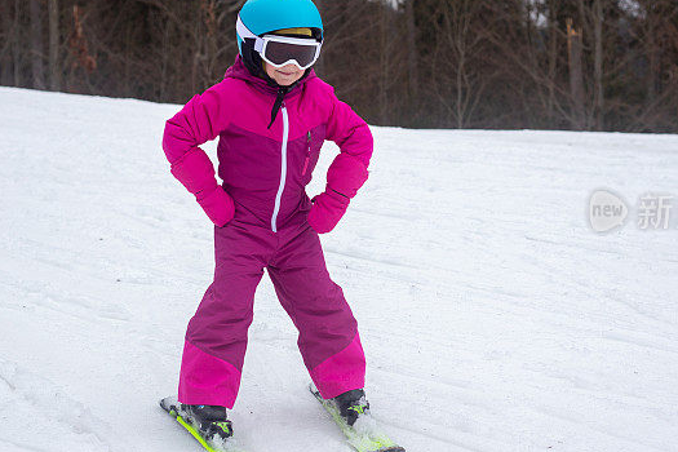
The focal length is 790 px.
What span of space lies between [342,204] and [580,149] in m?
6.18

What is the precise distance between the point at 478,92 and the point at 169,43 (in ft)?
35.3

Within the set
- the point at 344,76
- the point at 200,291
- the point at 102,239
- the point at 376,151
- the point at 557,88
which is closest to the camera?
the point at 200,291

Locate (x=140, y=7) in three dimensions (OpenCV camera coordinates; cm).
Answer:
(-658, -725, 2629)

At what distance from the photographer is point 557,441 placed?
2941 mm

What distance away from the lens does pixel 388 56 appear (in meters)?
27.3

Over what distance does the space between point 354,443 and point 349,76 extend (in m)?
24.5

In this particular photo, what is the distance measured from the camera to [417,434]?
3.02 m

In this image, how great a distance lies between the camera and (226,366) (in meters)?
2.89

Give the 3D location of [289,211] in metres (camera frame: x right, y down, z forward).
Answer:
(-0.19, -0.06, 3.03)

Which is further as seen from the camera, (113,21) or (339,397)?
(113,21)

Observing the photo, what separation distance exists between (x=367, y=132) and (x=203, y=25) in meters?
21.7

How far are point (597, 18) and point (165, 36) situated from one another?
42.9 ft

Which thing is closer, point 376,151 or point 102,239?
point 102,239

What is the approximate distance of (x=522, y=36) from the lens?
1001 inches

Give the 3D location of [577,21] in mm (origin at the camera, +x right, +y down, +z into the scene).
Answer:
(6734, -5770, 22075)

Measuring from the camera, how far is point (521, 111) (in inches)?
1128

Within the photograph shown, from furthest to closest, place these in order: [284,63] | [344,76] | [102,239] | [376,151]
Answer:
[344,76], [376,151], [102,239], [284,63]

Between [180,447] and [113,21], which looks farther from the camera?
[113,21]

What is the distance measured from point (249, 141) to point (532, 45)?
2160 centimetres

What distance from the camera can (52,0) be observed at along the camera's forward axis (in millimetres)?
20024

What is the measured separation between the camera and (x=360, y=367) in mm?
3084

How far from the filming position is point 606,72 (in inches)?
794
